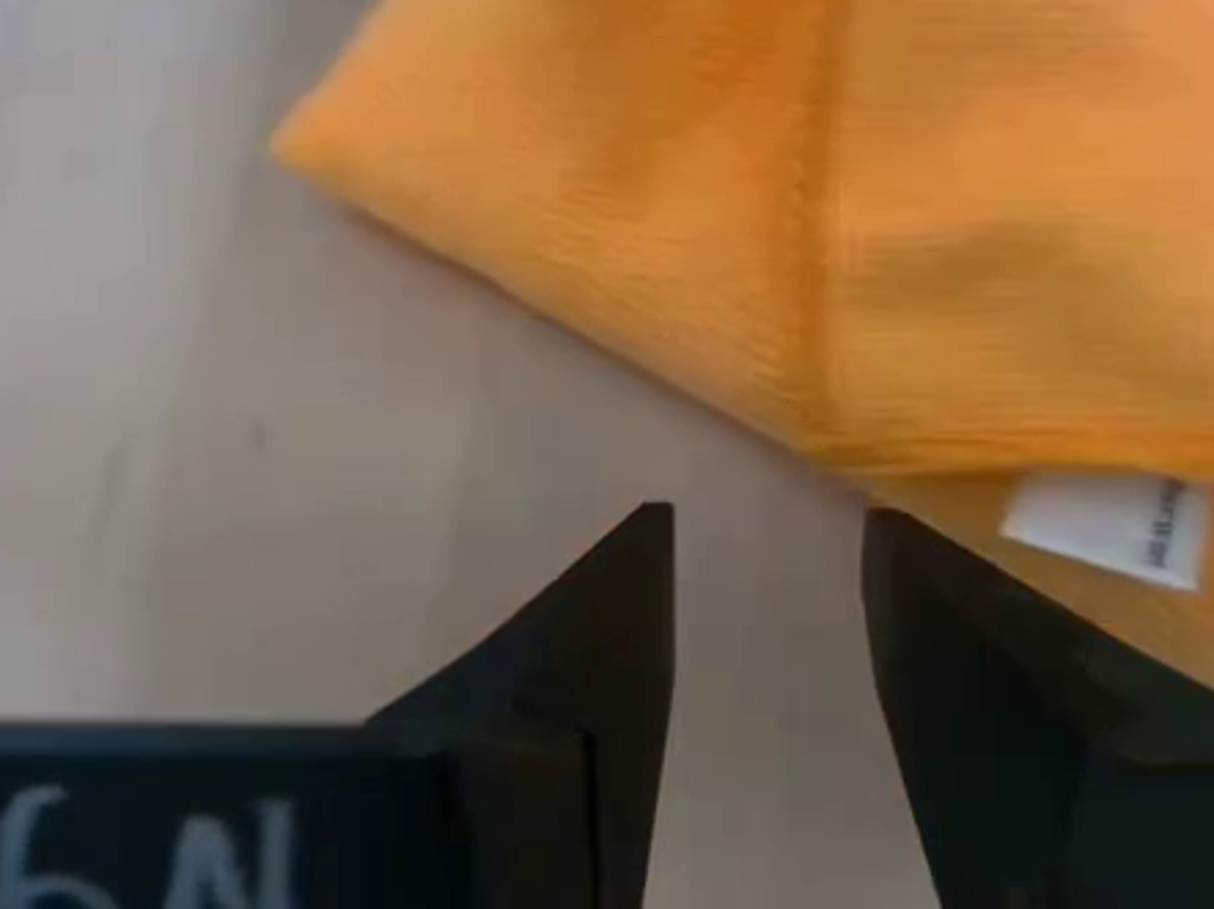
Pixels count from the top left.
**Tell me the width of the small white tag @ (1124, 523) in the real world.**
Approximately 1.2 cm.

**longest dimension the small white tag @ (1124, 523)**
Approximately 2.5 cm.

